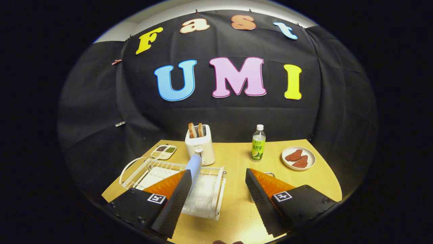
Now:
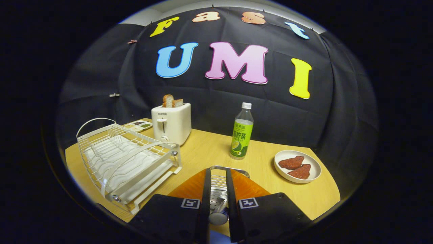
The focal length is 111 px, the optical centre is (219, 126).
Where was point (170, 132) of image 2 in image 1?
[206, 156]
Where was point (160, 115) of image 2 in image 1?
[196, 146]
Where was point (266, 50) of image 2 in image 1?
[261, 61]
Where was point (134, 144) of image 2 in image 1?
[174, 170]
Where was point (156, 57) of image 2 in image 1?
[154, 79]
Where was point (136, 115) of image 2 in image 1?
[148, 137]
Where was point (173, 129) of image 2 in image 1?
[208, 153]
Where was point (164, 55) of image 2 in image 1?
[163, 76]
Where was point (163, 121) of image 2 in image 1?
[200, 151]
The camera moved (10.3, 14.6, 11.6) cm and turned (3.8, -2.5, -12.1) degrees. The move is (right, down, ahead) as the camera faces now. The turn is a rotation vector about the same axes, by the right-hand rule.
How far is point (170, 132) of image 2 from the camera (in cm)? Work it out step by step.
Match in image 1: (206, 156)
Lens distortion: too large to triangulate
Estimated depth ≈ 36.4 cm
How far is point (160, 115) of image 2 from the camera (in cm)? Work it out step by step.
Match in image 1: (196, 146)
Lens distortion: too large to triangulate
Estimated depth ≈ 33.8 cm
